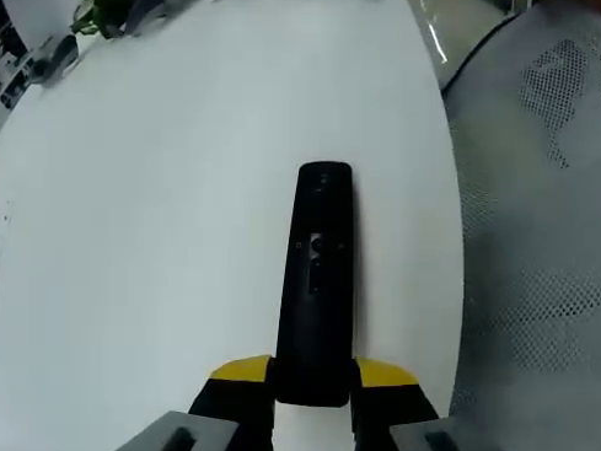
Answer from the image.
How much more distant from the viewpoint is the spot at column 338, row 87 than the spot at column 365, row 200?
(a) 0.069 meters
(b) 0.041 meters
(b)
Depth of the spot at column 133, row 269 from the viewer?
(a) 0.171 meters
(b) 0.371 meters
(a)
I want to know how far the spot at column 229, row 173 is from the camera.
(a) 0.135 meters
(b) 0.194 meters
(c) 0.399 meters
(d) 0.278 meters
(b)
What is the distance between the camera and the spot at column 107, row 243?
(a) 0.053 meters
(b) 0.098 meters
(c) 0.178 meters
(c)
At what distance from the camera does the spot at column 224, row 307 appear?
(a) 0.161 meters
(b) 0.111 meters
(a)
Looking at this photo, what's the depth of the spot at column 209, row 165?
(a) 0.198 meters
(b) 0.315 meters
(c) 0.124 meters
(d) 0.501 meters
(a)
